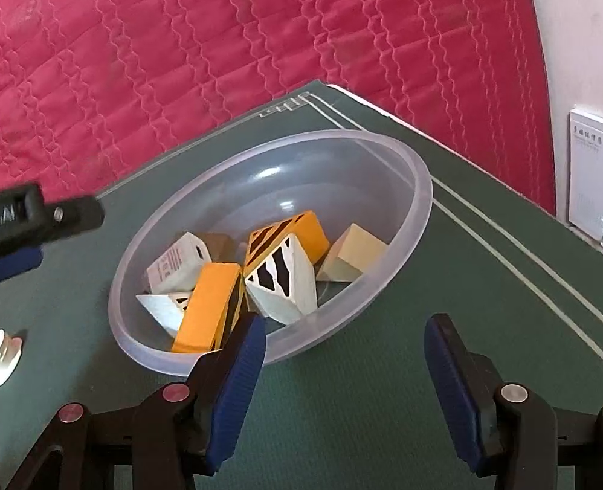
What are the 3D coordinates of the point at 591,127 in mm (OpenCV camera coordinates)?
(602, -240, 575)

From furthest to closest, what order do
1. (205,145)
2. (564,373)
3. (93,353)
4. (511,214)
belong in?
(205,145)
(93,353)
(511,214)
(564,373)

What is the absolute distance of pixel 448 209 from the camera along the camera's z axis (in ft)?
0.73

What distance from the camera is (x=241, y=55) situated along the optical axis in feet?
1.72

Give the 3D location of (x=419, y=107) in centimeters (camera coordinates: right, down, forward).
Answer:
(20.7, -24.6, 60.8)

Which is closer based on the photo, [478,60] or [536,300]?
[536,300]

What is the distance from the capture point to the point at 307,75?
1.834 feet

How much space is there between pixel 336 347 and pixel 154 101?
0.52 metres

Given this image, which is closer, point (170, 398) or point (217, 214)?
point (170, 398)

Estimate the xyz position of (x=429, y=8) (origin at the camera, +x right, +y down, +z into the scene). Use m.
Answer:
(0.214, -0.409, 0.522)

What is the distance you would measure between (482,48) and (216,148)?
51.8 cm

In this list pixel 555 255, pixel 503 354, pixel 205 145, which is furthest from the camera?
pixel 205 145

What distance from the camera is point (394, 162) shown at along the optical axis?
9.41 inches

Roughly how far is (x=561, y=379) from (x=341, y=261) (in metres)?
0.12

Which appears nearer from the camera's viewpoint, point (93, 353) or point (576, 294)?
point (576, 294)

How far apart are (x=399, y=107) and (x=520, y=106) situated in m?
0.30

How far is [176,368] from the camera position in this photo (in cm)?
15.8

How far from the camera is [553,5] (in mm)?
496

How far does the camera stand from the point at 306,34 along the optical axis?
20.69 inches

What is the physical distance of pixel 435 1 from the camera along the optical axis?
51.5 cm

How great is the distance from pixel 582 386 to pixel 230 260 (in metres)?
0.22

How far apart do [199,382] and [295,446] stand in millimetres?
84

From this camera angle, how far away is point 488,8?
1.734 feet
